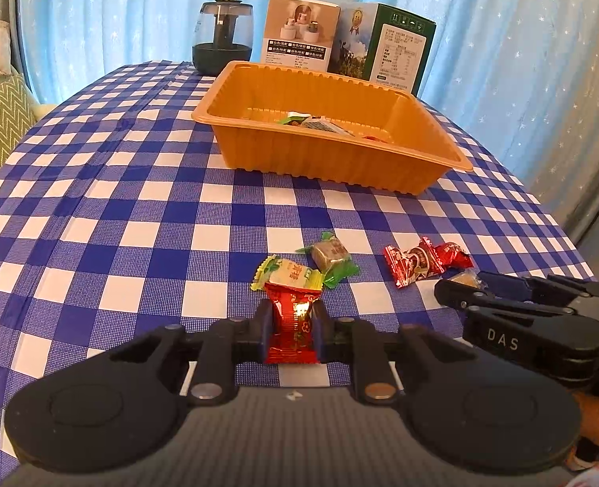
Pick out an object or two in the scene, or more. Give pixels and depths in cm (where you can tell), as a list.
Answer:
- dark jar (222,35): 46.8 cm
- red wrapped candy (292,324): 14.6 cm
- white box (302,31): 44.5 cm
- yellow-green candy (290,277)
- green box (385,43): 40.6 cm

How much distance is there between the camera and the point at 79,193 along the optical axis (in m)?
0.214

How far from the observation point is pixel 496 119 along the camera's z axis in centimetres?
74.0

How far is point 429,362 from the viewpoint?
0.070 metres

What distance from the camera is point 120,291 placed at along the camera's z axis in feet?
0.538

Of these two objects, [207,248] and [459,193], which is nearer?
[207,248]

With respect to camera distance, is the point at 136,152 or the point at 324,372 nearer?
the point at 324,372

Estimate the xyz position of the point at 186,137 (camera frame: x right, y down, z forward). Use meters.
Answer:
(-0.130, -0.122, 0.309)

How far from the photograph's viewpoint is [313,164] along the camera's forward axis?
0.891 ft

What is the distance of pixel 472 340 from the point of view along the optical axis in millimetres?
143

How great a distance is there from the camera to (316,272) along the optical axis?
0.657 ft

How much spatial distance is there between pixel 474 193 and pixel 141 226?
392 millimetres

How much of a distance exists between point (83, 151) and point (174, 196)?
15.5 centimetres

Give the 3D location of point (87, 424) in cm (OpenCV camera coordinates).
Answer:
(-4.3, 3.8, 4.0)

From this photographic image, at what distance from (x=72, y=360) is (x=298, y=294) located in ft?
0.461

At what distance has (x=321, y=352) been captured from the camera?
0.321 feet

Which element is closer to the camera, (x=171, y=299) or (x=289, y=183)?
(x=171, y=299)

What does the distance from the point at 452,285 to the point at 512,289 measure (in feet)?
0.185
